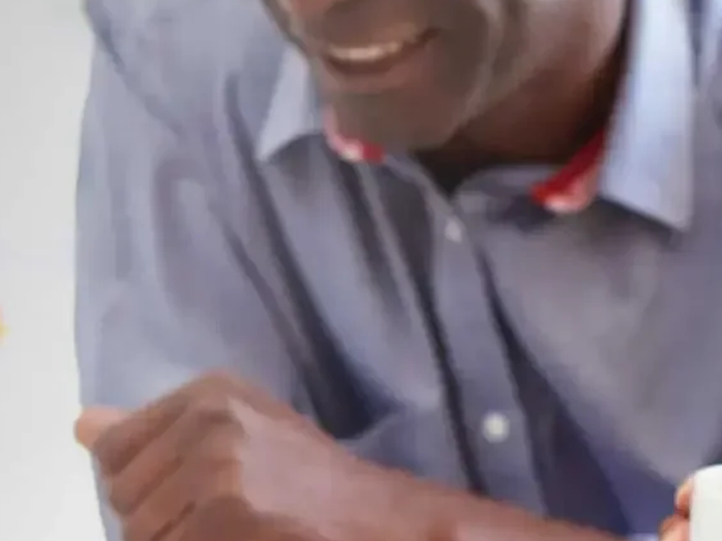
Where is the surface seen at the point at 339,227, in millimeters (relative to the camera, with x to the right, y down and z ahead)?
(-12, -25, 1232)

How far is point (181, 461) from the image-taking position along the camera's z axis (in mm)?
1225

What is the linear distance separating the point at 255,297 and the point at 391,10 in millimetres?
192

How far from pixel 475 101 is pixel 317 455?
0.75ft

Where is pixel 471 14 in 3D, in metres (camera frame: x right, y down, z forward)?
(0.06, -0.15, 1.19)

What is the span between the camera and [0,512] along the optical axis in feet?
3.89

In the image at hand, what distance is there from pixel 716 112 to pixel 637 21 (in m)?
0.07

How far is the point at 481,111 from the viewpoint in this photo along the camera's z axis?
3.96ft

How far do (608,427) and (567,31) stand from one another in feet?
0.78

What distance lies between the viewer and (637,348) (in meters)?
1.23

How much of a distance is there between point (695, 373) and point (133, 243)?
1.12ft

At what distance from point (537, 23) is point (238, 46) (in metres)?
0.17

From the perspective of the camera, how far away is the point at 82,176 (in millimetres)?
1198

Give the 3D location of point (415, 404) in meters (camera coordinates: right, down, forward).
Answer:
(0.03, 0.08, 1.24)

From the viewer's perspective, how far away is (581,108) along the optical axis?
122cm

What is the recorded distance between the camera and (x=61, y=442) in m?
1.20

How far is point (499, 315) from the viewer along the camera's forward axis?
48.8 inches

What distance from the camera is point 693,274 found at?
4.02 ft
